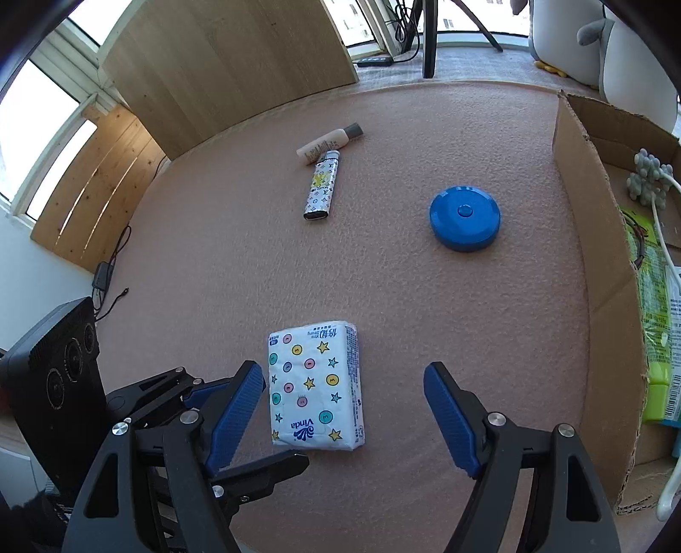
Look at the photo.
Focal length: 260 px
**Question:** Pick the farther one: point 303,334 or point 241,277. Reply in plain English.
**Answer:** point 241,277

**Question:** Measure the straight-line distance from point 304,488 to the grey cap at pixel 353,130. (in cm) No need to be exact. Reply in plain English. Not visible? Then just say "NOT_FOUND".
**Answer:** Around 32 centimeters.

**Question:** From this vantage point, how far off is point 464,347? (in cm) No need to be exact. Reply in plain English.
**Answer:** Roughly 14 centimeters from the viewpoint.

**Question:** Point to the white patterned lighter. Not visible? Then just say "NOT_FOUND".
**Answer:** 322,192

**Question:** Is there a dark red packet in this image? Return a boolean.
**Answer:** false

